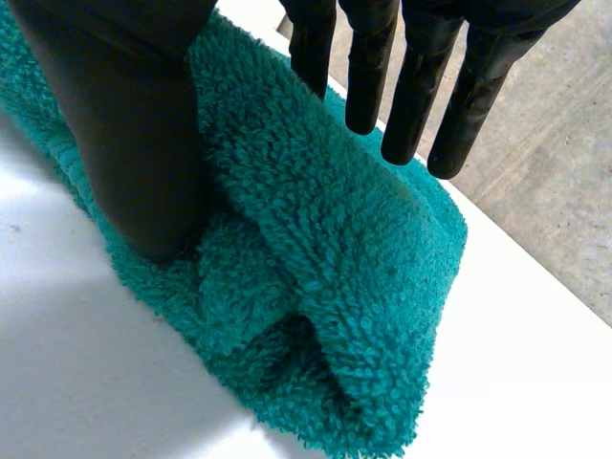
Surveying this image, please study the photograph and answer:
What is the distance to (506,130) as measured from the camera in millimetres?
575

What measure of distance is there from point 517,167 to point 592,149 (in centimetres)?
9.2

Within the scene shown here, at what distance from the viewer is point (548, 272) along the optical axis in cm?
54.4

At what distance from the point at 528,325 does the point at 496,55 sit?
24.1 centimetres

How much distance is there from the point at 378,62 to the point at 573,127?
0.526 meters

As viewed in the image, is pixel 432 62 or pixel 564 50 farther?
pixel 564 50

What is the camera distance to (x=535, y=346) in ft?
0.832

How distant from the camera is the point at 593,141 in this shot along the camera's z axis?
509mm

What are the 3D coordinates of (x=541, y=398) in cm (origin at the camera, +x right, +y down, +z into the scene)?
(12.8, 9.2, 20.0)

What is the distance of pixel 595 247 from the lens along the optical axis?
1.674 feet

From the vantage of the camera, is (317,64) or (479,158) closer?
(317,64)

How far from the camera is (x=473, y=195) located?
606 mm

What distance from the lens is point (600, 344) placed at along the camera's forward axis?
376 millimetres

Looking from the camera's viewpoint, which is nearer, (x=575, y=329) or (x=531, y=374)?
(x=531, y=374)

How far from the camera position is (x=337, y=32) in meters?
0.756

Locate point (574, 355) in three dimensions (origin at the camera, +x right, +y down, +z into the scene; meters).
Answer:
(0.213, 0.101, 0.293)

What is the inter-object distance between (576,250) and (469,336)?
0.435 m

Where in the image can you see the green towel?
[336, 259]
